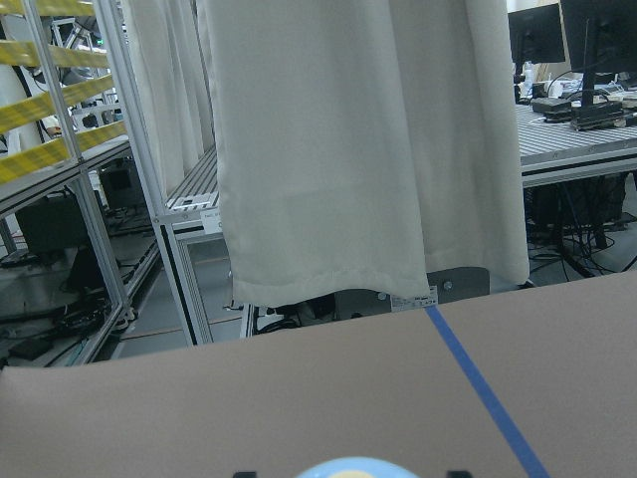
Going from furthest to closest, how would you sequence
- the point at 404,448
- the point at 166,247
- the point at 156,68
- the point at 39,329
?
the point at 39,329, the point at 156,68, the point at 166,247, the point at 404,448

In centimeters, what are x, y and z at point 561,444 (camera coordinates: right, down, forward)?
(13.7, 11.5, 26.0)

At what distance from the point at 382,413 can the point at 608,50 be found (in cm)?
182.6

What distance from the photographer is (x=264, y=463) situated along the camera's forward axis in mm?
281

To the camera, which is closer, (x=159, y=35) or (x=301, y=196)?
(x=301, y=196)

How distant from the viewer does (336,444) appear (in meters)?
0.286

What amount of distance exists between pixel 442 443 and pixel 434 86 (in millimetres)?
762

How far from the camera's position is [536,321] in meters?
0.375

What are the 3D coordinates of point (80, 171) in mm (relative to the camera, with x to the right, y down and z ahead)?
(-995, -289, 1926)

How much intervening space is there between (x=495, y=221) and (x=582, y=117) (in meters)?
0.418

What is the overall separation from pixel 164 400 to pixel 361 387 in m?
0.150

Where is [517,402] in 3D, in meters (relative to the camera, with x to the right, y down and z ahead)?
(0.127, 0.103, 0.295)

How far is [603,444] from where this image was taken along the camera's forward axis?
0.839ft

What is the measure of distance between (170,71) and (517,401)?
3.780ft

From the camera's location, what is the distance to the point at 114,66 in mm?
833

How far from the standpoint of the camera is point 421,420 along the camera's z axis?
29.4 cm

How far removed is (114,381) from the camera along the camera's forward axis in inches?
15.15

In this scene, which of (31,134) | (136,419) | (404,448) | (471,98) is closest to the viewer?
(404,448)

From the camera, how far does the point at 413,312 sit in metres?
0.415

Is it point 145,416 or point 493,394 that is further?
point 145,416

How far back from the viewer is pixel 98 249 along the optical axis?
2093 mm

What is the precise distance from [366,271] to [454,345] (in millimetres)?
643

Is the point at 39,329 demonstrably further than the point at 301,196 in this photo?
Yes
